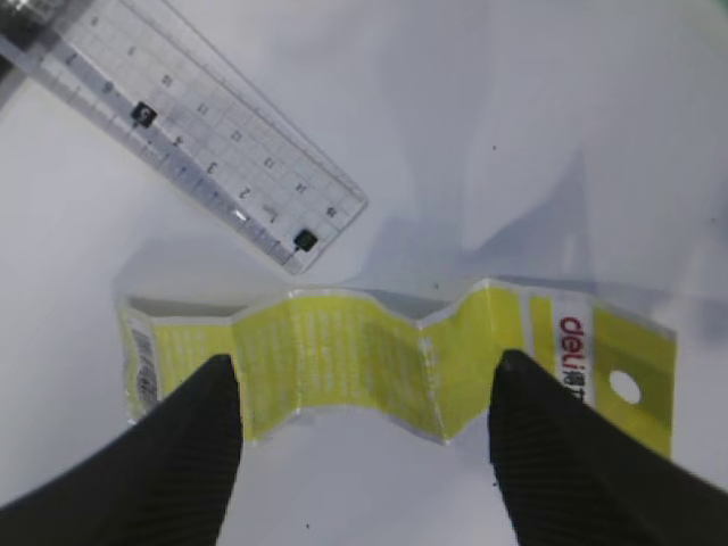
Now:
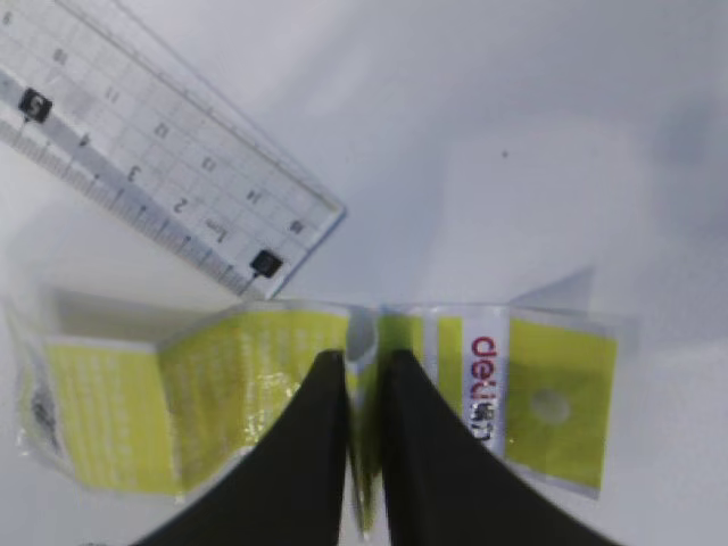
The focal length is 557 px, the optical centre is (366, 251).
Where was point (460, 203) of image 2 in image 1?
[453, 198]
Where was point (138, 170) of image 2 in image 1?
[215, 165]
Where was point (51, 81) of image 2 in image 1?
[158, 97]
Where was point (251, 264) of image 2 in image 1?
[294, 240]
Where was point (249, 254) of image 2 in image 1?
[293, 232]
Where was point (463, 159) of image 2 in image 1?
[457, 166]
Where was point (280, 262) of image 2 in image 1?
[316, 239]
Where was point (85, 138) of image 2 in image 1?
[178, 140]
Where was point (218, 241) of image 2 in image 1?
[271, 222]
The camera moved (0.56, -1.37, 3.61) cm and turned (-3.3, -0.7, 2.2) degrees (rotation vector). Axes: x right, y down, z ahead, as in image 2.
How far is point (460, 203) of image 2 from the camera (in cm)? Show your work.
Same point in image 1: (453, 198)
Lens distortion: small
With the camera's turn undone = (453, 198) rotated by (3.3, 0.7, -2.2) degrees = (458, 162)
Shift in y = 162 − 203 = -41 px
Pixels from centre = 162 − 251 = -89 px
Depth = (focal length × move down − pixels from centre × move ahead) / shift = (557 × (-1.37) − (-89) × 3.61) / (-41) = (-763.09 − (-321.29)) / (-41) = -441.8 / (-41) = 10.8 cm
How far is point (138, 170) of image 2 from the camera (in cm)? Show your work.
Same point in image 1: (215, 165)
Lens distortion: small
With the camera's turn undone = (215, 165) rotated by (3.3, 0.7, -2.2) degrees = (217, 138)
Shift in x = 217 − 138 = 79 px
Pixels from centre = 217 − 366 = -149 px
Depth = (focal length × move right − pixels from centre × move ahead) / shift = (557 × 0.56 − (-149) × 3.61) / 79 = (311.92 − (-537.89)) / 79 = 849.81 / 79 = 10.8 cm
